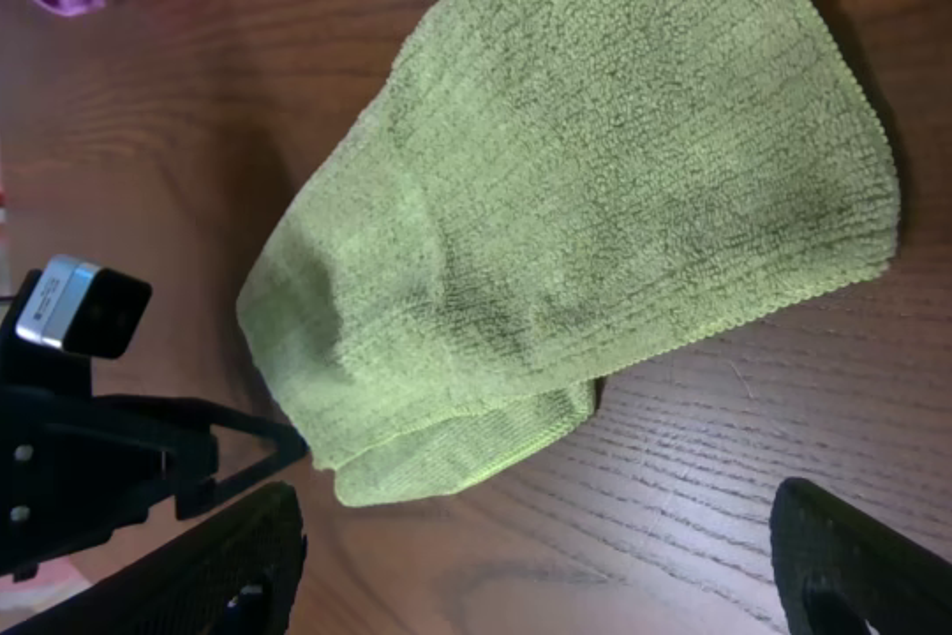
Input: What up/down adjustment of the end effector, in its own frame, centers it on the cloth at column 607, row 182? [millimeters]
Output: 34 millimeters up
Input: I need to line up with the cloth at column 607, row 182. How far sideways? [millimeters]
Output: 24 millimeters to the right
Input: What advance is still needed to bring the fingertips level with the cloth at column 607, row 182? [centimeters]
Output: ~10.9 centimeters
